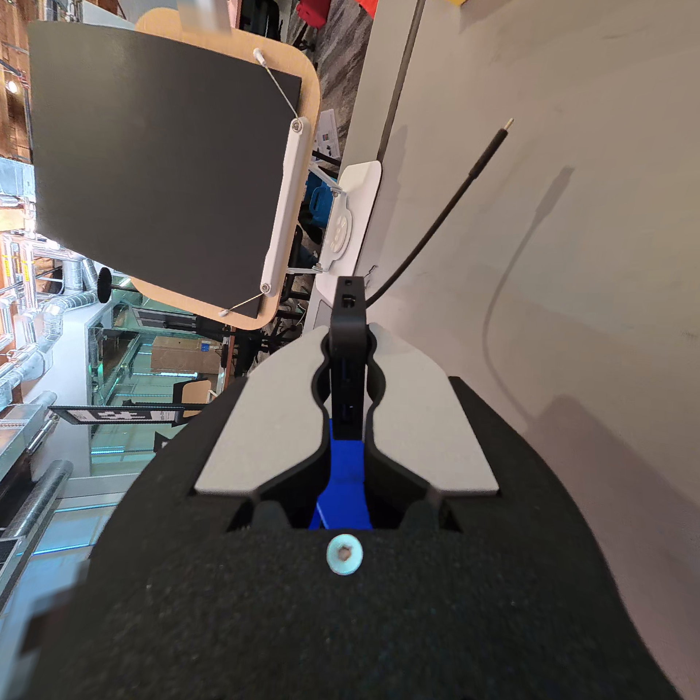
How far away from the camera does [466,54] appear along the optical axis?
291 millimetres

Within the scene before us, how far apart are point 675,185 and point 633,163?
0.091 feet

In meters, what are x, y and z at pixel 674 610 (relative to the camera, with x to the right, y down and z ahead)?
(0.148, 0.119, 0.134)

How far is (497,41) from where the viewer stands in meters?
0.26

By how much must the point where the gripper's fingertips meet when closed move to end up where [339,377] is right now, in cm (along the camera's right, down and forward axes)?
(-0.3, 2.0, -3.1)

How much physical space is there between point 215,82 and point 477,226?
34.4cm

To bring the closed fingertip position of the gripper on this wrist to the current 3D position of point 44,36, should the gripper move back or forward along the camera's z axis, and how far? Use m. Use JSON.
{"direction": "forward", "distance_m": 0.248}

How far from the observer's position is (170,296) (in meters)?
0.44

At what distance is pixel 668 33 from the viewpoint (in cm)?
15.6

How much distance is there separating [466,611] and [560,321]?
0.20 m

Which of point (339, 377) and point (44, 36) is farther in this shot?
point (44, 36)

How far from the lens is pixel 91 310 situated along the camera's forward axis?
4683 millimetres

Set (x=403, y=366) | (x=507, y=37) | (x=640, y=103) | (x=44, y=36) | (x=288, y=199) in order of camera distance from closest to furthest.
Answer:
(x=403, y=366)
(x=640, y=103)
(x=507, y=37)
(x=288, y=199)
(x=44, y=36)

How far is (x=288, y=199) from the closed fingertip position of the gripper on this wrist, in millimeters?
285

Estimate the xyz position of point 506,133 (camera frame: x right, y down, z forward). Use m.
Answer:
(0.103, -0.142, 0.193)

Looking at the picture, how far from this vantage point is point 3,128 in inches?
131.67

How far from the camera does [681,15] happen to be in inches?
6.00

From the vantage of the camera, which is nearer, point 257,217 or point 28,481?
point 257,217

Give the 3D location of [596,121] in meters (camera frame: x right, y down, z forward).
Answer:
(0.153, -0.142, 0.182)

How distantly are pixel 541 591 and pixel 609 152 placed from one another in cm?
23.7

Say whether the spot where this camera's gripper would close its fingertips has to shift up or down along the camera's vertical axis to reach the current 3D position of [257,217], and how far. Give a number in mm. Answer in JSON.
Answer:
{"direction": "up", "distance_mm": 160}

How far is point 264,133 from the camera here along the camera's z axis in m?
0.35

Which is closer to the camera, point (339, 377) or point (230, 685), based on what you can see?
point (230, 685)

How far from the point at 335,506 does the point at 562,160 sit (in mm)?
310

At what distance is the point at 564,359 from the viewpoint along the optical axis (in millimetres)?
185

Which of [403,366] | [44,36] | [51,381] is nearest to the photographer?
[403,366]

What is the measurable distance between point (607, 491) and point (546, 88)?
0.892ft
